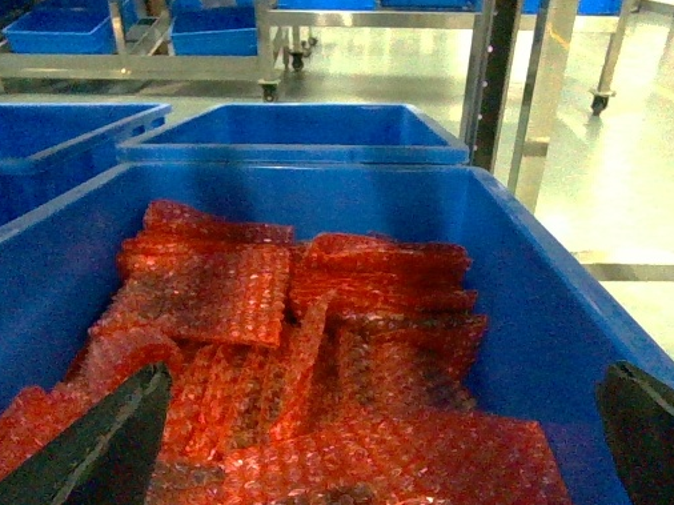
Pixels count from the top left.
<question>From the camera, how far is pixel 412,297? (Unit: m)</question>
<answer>0.429 m</answer>
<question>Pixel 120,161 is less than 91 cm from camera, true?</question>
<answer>yes</answer>
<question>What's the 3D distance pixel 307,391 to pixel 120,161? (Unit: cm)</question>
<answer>33.5 cm</answer>
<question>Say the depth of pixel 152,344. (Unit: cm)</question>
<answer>32.4 cm</answer>
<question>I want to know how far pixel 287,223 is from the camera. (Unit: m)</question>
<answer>0.541 m</answer>
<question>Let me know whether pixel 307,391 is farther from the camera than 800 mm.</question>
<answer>no</answer>
